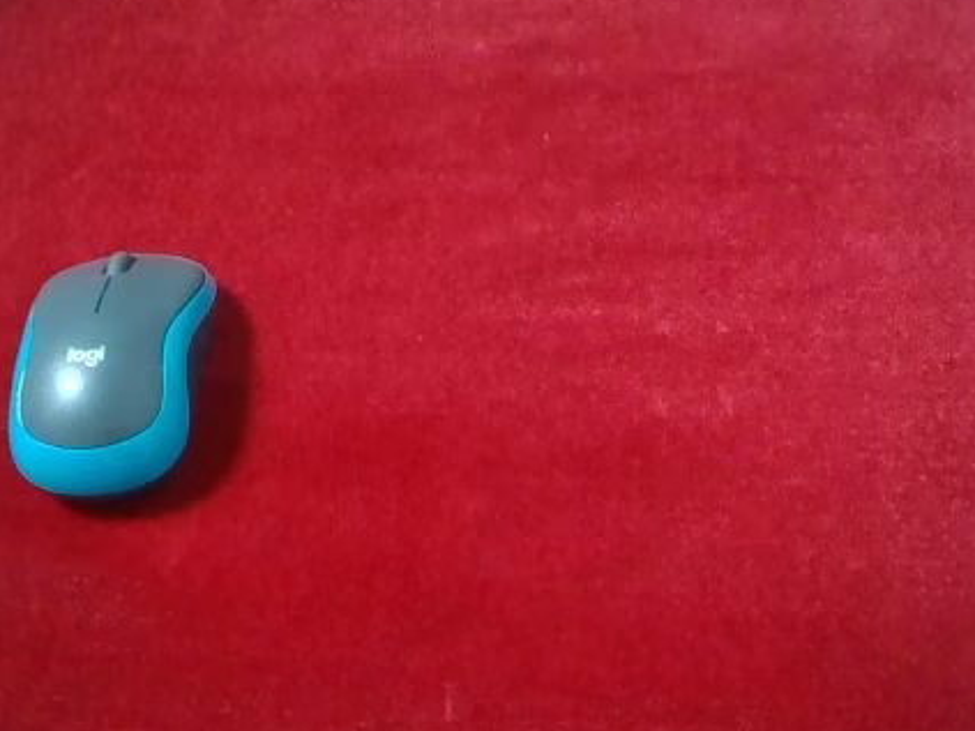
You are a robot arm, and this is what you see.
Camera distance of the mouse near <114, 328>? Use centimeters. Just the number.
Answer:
42.5
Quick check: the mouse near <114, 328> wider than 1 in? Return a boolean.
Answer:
True
